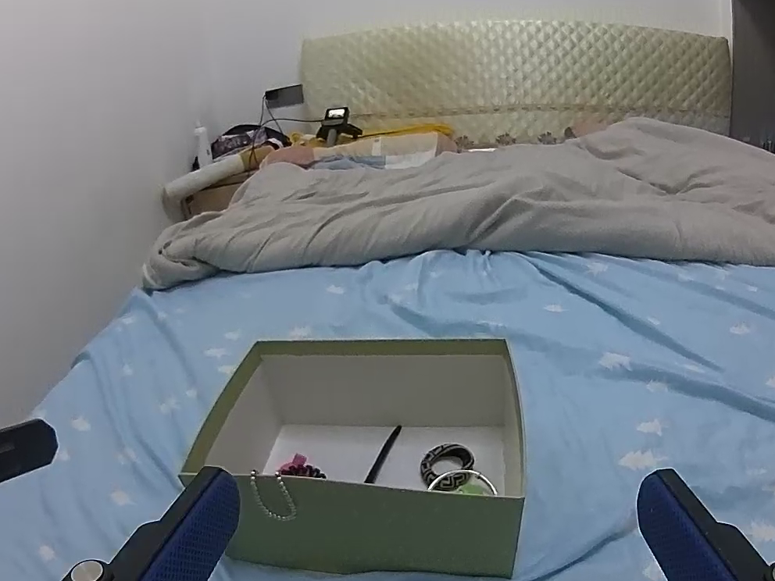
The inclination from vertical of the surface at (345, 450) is 87 deg.
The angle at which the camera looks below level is 26 deg.
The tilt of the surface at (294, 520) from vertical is 4 deg.
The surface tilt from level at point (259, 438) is 88 deg.
